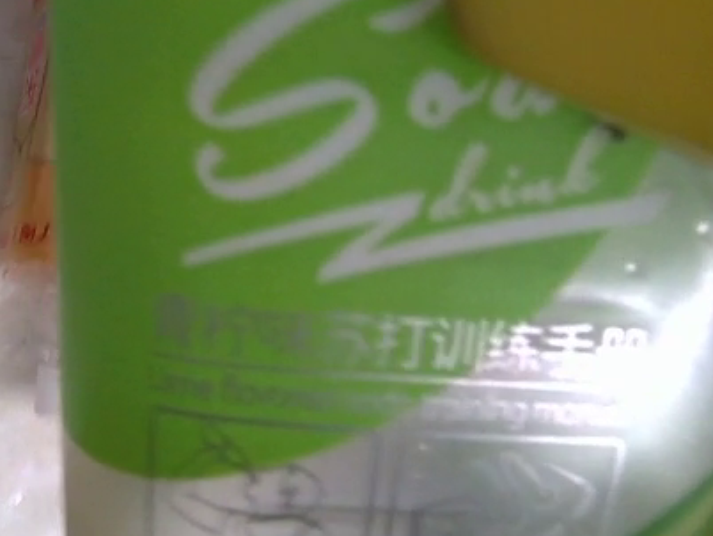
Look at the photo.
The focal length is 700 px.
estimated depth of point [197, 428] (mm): 63
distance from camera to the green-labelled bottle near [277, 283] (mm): 59
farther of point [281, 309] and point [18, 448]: point [18, 448]
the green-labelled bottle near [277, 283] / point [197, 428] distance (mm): 16
